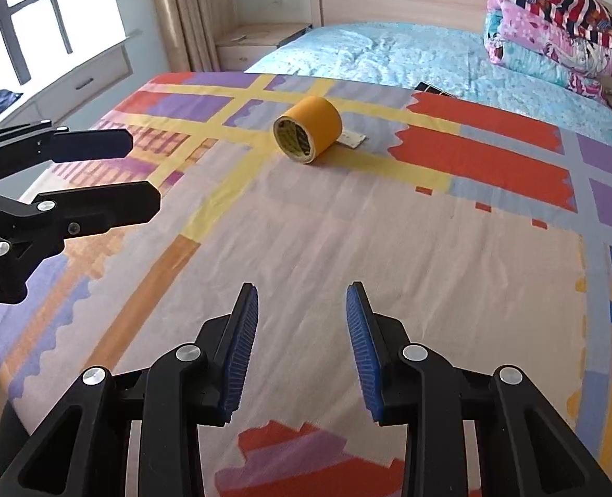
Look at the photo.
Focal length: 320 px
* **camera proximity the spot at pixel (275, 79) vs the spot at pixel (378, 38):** the spot at pixel (275, 79)
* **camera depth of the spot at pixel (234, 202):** 26 centimetres
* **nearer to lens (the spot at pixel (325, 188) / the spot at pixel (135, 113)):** the spot at pixel (325, 188)
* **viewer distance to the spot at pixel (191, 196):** 27 centimetres
